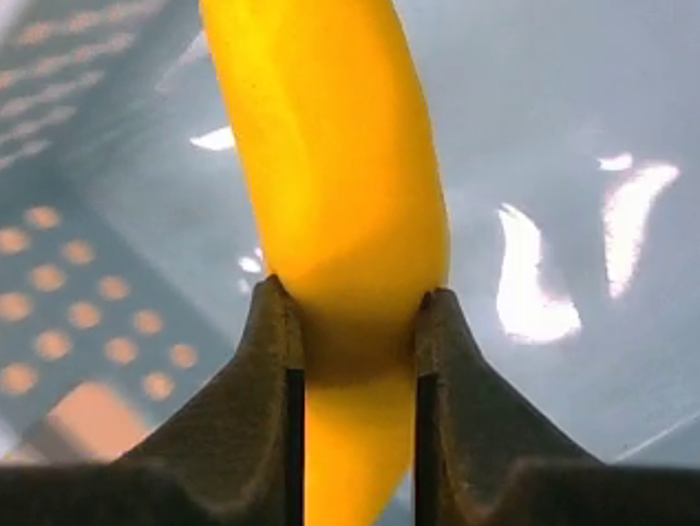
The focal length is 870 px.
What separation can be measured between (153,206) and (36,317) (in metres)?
0.05

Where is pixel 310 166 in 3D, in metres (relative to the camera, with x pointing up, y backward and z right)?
(0.013, -0.120, -0.005)

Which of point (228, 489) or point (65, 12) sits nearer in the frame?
point (228, 489)

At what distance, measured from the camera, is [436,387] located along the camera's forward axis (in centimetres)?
10.1

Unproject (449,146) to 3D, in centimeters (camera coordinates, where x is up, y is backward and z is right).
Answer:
(3.2, -23.7, 2.7)

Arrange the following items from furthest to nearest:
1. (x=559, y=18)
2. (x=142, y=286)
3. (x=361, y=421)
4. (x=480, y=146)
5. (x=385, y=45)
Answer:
(x=142, y=286), (x=480, y=146), (x=559, y=18), (x=361, y=421), (x=385, y=45)

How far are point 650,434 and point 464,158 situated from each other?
101mm

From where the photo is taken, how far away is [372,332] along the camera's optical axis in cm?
13.4

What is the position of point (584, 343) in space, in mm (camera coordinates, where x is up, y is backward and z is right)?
(-23, -253, 68)

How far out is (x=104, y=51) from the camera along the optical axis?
225 millimetres

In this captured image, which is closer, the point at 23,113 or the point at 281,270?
the point at 281,270

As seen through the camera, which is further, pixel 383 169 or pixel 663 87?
pixel 663 87

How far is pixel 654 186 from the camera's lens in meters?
0.23

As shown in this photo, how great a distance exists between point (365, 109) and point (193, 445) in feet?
0.18

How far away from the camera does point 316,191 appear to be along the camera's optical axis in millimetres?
122

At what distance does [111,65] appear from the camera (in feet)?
0.78

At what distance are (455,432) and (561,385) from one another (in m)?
0.19

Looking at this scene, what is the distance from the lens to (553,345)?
0.840 ft

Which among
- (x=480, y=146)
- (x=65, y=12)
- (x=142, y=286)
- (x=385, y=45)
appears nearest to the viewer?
(x=385, y=45)

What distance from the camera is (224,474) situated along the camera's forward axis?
0.07 metres

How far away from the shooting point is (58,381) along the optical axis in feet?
0.78

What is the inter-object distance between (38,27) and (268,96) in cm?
8.7

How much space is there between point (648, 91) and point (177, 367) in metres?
0.16
